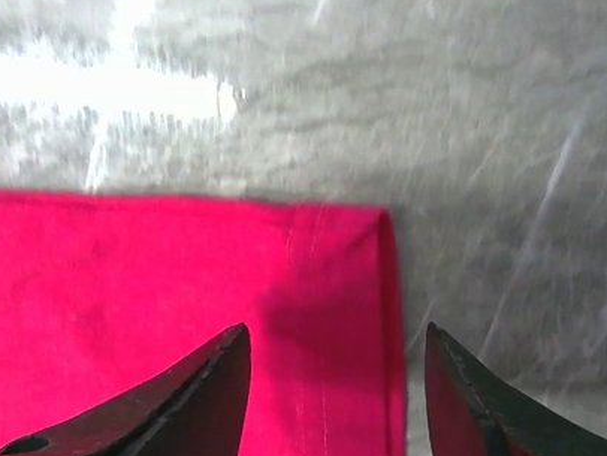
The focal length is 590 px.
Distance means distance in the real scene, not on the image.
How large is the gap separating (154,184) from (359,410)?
8.4cm

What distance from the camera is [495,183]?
5.82 inches

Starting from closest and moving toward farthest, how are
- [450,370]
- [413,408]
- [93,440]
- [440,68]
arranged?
[93,440] → [450,370] → [440,68] → [413,408]

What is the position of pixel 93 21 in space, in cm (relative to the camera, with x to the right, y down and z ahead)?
(-5.1, -5.0, 15.1)

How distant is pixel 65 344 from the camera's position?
0.17 meters

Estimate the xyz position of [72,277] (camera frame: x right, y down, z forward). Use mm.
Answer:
(-63, 14, 167)

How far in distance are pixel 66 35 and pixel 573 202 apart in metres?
0.13

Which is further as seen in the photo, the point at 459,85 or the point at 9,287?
the point at 9,287

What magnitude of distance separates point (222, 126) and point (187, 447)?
3.31 inches

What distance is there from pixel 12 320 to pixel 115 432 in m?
0.10

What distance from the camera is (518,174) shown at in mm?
147

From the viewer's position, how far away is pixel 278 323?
6.40 inches

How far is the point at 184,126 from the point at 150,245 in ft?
0.11

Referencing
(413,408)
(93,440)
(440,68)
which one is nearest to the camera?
(93,440)

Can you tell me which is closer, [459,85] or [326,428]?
[459,85]

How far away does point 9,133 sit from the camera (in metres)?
0.16

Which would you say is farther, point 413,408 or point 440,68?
point 413,408

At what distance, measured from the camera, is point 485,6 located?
0.457 ft

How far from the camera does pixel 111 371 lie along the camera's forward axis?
0.564 ft

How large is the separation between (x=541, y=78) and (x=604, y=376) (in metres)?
0.08

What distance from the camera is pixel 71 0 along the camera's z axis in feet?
0.49

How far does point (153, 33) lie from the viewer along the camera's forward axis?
15.0 cm

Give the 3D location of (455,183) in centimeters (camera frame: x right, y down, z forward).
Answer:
(3.9, -1.1, 14.9)
